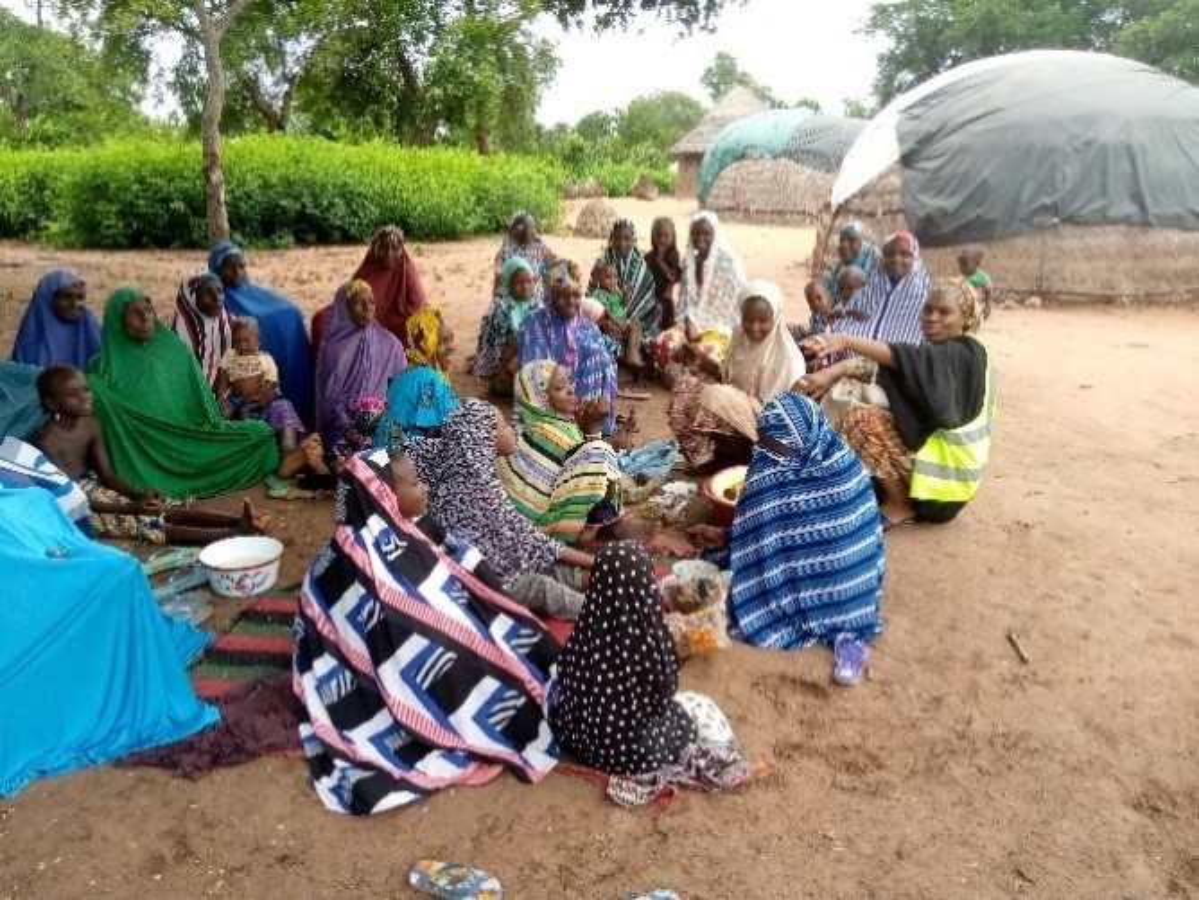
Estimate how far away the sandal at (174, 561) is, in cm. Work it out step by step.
Endpoints: (142, 567), (200, 550)
Physical size ≈ 28.0 cm
Size in pixels = sqrt((200 - 142)^2 + (567 - 550)^2) = 60 px
Focal length ≈ 940 px
Depth = focal length * physical size / size in pixels = 940 * 28.0 / 60 = 438.7 cm
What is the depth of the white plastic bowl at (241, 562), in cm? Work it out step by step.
Endpoints: (198, 558), (281, 558)
Physical size ≈ 36.5 cm
Size in pixels = 281 - 198 = 83 px
Depth = focal length * physical size / size in pixels = 940 * 36.5 / 83 = 413.4 cm
